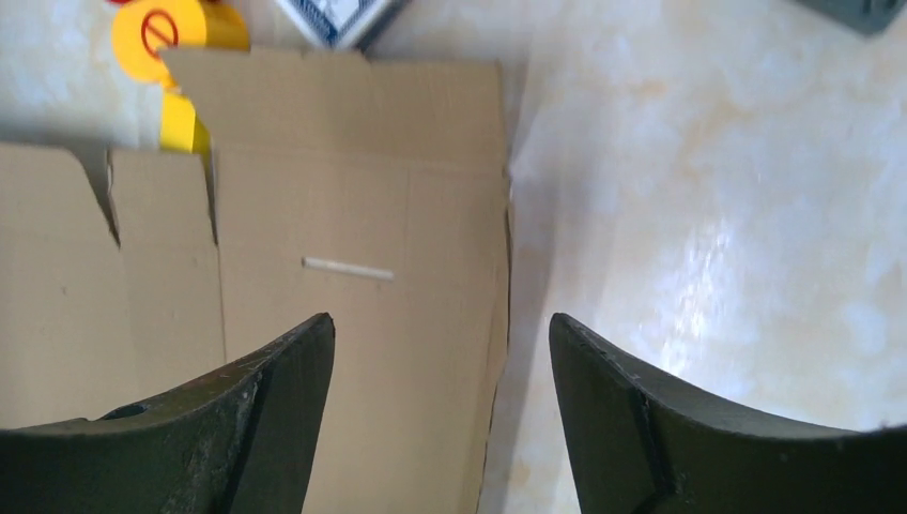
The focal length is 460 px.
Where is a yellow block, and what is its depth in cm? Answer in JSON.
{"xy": [155, 24], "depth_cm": 23.2}
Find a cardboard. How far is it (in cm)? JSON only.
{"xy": [360, 154], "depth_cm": 25.2}
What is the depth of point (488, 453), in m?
0.273
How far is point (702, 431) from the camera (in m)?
0.062
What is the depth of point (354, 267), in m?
0.269
